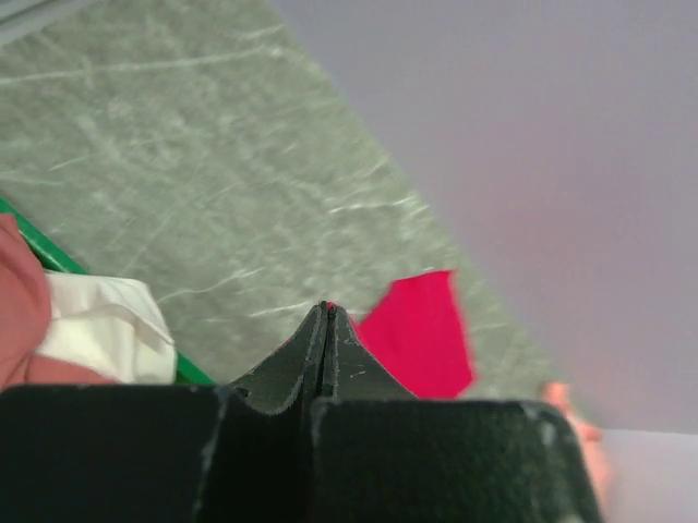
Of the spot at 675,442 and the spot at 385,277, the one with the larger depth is the spot at 675,442.
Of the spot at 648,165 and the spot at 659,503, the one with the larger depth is the spot at 659,503.
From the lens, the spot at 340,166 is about 57.7 centimetres away.
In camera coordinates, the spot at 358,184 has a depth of 59.2 centimetres.
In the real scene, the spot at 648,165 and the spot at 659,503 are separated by 67.1 centimetres, point to point.
